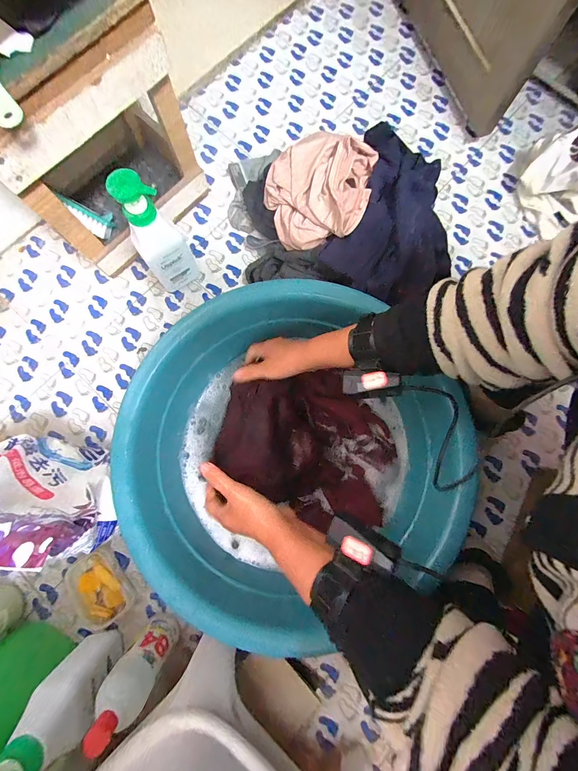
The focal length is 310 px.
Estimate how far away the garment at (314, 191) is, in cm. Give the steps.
Opposite edges: (314, 133), (314, 248)
Real span: about 20.4 cm
Apparent span = 248 - 133 = 115 px
Distance = focal length * real span / apparent span = 310 * 20.4 / 115 = 55.0 cm
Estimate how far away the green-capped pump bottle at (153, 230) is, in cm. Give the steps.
Opposite edges: (116, 169), (187, 286)
Real span: about 23.8 cm
Apparent span = sqrt((187 - 116)^2 + (286 - 169)^2) = 137 px
Distance = focal length * real span / apparent span = 310 * 23.8 / 137 = 53.9 cm
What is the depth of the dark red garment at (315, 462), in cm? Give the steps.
Opposite edges: (211, 455), (397, 455)
Real span: about 30.1 cm
Apparent span = 397 - 211 = 186 px
Distance = focal length * real span / apparent span = 310 * 30.1 / 186 = 50.2 cm
